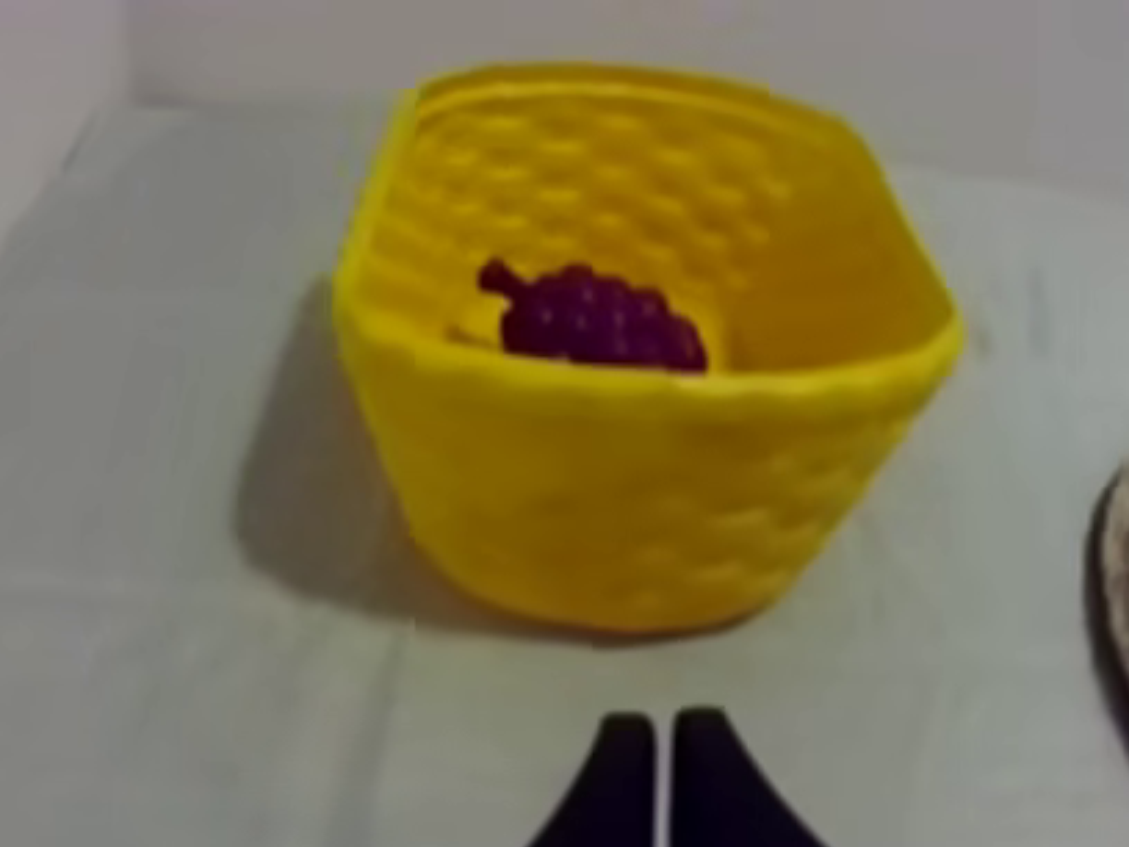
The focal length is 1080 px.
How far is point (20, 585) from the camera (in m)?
0.342
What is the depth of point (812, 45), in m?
0.620
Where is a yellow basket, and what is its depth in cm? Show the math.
Position in the image: (626, 496)
Edges: (344, 247), (895, 442)
Apparent size = √((895 − 344)² + (442 − 247)²) = 584 px
Actual size ≈ 17.5 cm
Distance from the camera = focal length × actual size / apparent size = 1080 × 17.5 / 584 = 32.4 cm
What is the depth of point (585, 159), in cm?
46.1
